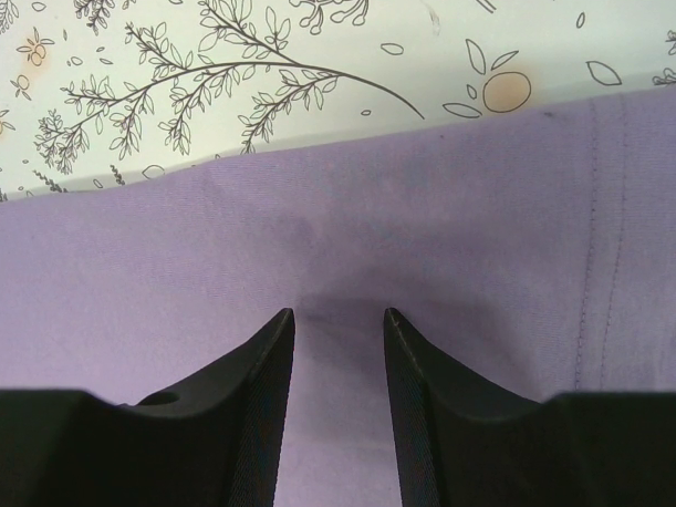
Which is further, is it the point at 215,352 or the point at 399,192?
the point at 215,352

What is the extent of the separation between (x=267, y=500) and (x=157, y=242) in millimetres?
113

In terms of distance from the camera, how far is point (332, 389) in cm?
16.4

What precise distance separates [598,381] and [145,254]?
169 millimetres

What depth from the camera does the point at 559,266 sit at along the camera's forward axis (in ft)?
0.415

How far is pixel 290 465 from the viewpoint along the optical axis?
0.592 feet

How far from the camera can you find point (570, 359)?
0.131 metres

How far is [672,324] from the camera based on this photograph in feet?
0.402

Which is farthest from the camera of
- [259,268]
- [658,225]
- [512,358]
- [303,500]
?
[303,500]

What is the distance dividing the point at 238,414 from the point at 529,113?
0.109 meters

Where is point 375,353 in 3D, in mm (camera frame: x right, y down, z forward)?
(13, 36, 155)

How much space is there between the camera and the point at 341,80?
136 mm

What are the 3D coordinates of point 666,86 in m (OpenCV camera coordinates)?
(0.084, -0.043, 0.110)

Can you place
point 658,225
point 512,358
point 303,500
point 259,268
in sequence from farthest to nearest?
point 303,500 → point 259,268 → point 512,358 → point 658,225

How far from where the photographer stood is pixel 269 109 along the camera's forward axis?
14.7cm

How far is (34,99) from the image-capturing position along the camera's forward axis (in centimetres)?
17.8

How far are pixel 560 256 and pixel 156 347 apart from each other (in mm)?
160

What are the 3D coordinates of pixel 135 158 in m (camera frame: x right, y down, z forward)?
(-0.079, -0.037, 0.169)

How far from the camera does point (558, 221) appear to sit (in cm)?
12.3

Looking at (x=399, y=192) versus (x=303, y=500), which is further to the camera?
(x=303, y=500)

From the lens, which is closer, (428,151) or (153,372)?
(428,151)

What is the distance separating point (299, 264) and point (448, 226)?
0.177 feet

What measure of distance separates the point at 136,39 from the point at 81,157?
0.055 m
